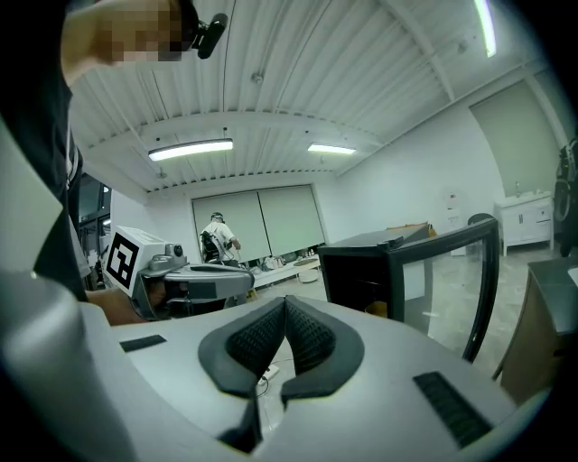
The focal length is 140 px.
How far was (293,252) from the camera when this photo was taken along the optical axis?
158.11 inches

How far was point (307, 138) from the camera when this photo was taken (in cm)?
256.3

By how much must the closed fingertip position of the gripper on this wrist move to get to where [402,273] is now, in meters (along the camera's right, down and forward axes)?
(0.282, 0.058, 0.159)

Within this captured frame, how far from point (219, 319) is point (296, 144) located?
3258 mm

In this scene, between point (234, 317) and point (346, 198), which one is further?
point (346, 198)

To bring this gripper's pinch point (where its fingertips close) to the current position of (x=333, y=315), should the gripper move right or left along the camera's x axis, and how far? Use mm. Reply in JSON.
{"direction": "right", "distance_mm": 35}

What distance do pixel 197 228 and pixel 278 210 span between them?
88.64 inches

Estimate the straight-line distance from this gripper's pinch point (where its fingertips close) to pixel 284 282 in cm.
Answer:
358.1

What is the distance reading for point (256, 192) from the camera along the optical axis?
3736mm

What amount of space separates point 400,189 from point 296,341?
4.04 m

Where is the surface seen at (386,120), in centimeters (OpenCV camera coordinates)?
(212.8, -232.4, 210.9)

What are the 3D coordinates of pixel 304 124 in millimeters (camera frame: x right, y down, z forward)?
(280, -1753, 1975)

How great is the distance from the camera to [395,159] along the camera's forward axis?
2726 mm

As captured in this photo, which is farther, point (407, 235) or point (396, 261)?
point (407, 235)

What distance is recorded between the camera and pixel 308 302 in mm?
94

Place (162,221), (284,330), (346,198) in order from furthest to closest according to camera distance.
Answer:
(346,198) > (162,221) > (284,330)

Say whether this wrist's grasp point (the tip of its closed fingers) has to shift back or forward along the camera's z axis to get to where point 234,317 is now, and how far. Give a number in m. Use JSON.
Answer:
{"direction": "back", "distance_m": 0.034}

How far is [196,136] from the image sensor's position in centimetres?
172.8

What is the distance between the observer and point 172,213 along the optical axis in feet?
9.33

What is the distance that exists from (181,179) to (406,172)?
214.69 inches

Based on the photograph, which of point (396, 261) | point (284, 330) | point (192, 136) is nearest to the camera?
point (284, 330)

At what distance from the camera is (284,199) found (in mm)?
3996

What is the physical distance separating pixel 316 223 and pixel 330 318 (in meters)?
4.30

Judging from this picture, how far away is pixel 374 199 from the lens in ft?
11.61

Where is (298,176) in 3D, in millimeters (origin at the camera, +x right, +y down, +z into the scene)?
(320, -1609, 4099)

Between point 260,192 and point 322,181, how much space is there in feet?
6.84
